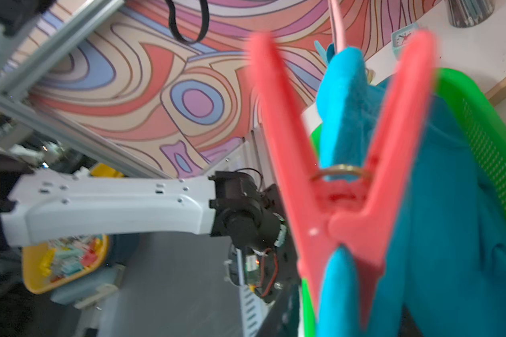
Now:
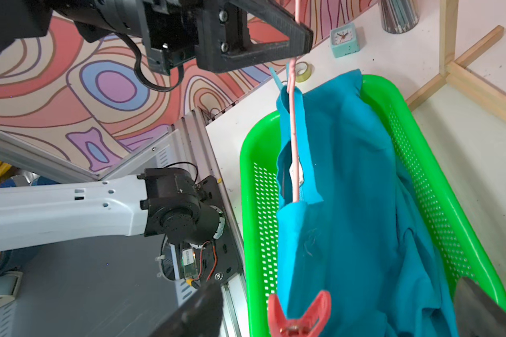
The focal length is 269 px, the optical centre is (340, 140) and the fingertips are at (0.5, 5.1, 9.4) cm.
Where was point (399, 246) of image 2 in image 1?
[484, 265]
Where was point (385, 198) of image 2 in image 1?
[462, 207]
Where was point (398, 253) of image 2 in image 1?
[483, 273]
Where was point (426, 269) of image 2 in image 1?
out of view
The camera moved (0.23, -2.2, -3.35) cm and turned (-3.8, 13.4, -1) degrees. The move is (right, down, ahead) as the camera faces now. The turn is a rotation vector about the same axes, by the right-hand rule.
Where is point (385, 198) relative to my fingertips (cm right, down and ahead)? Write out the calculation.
Same point in image 1: (462, 207)
Lens distortion: small
With the camera's turn undone = (462, 207) rotated by (3.8, -13.4, 1) degrees = (390, 186)
Parallax in y = 186 - 198 = -12 px
Pixels from centre = 186 - 140 = 46 px
Depth = (focal length * move down - pixels from centre * move ahead) / parallax = (269 * (-2.2) - 46 * (-3.35)) / (-12) = (-591.8 - (-154.1)) / (-12) = -437.7 / (-12) = 36.5 cm
Right of the camera ≈ 6.1 cm
Down from the camera ≈ 7.5 cm
Offset = (right, down, depth) - fingertips = (6.1, 7.5, 36.5) - (0.5, 5.1, 9.4) = (5.6, 2.4, 27.1) cm
Would closing now pinch that exact spot? no
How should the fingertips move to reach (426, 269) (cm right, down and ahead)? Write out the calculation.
Same point in image 1: out of view, so can't triangulate
Depth ≈ 29.7 cm
Right of the camera ≈ 9.5 cm
Down from the camera ≈ 13.4 cm
Offset = (right, down, depth) - fingertips = (9.5, 13.4, 29.7) - (0.5, 5.1, 9.4) = (9.0, 8.3, 20.3) cm
Would closing now pinch that exact spot? no
